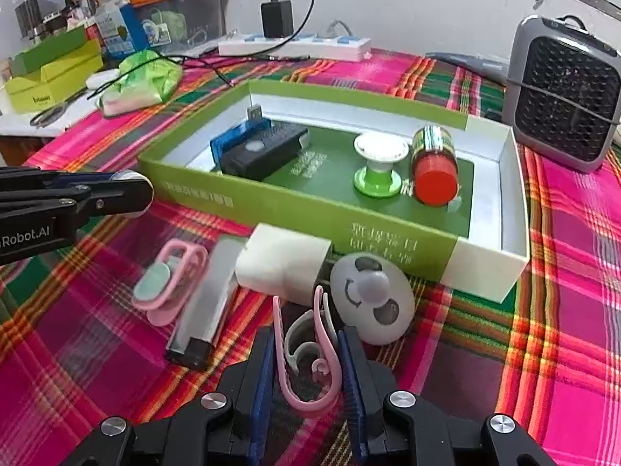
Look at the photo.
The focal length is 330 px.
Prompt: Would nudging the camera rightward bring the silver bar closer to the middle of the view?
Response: No

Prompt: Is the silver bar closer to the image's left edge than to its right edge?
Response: Yes

